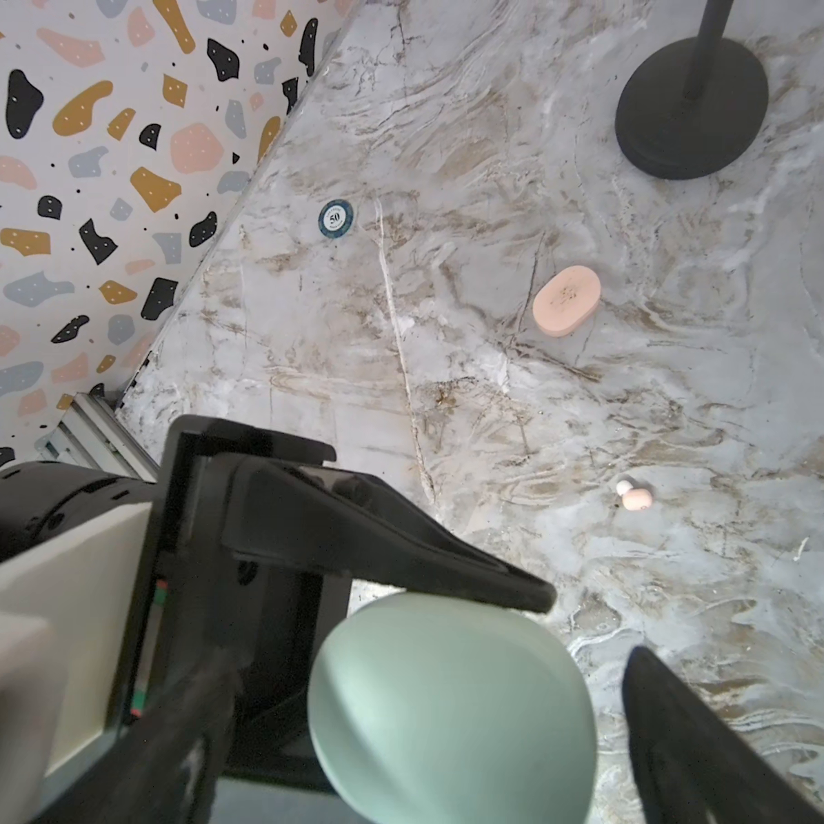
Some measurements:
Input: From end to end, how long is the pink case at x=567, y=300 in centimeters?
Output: 6.2 cm
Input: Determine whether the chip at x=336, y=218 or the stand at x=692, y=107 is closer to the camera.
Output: the stand
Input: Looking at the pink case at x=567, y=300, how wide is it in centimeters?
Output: 4.3 cm
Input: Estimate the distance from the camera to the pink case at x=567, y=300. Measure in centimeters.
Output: 38.4 cm
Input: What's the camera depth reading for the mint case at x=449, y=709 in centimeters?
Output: 9.3 cm
